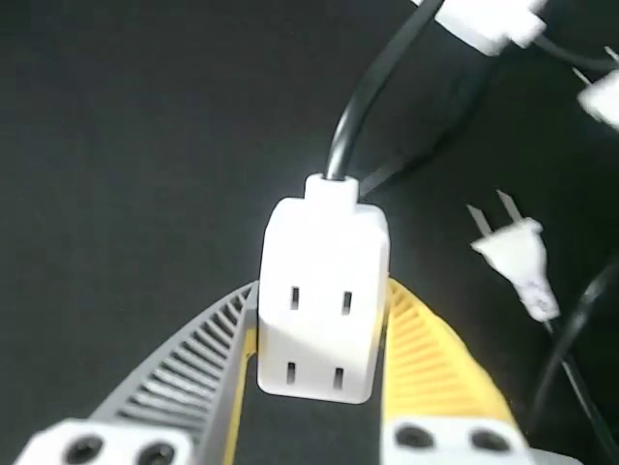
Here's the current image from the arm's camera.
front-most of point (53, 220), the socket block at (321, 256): The socket block at (321, 256)
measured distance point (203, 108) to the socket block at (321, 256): 16.3 centimeters
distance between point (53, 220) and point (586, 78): 28.5 centimeters
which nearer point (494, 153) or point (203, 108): Point (494, 153)
